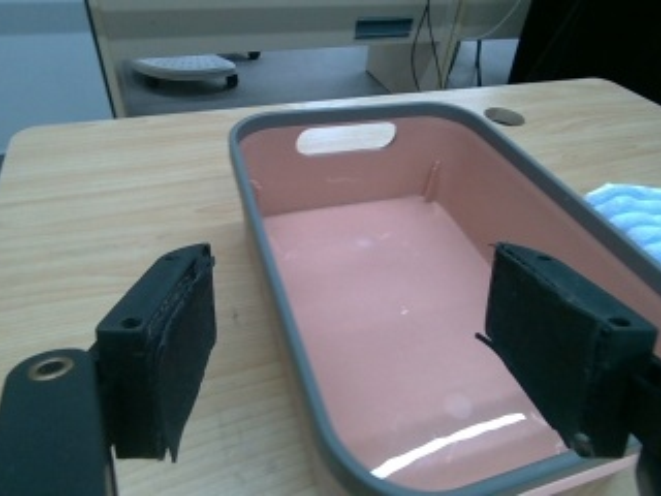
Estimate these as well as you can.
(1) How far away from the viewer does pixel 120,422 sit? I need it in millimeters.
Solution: 68 mm
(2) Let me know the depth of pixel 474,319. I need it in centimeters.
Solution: 30.6 cm
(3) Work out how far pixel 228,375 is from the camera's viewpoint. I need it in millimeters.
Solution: 260 mm
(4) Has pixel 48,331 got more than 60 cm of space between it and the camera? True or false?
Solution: false
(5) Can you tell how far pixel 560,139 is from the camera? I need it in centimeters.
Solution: 53.0 cm
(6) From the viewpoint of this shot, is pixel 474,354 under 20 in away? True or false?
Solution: true
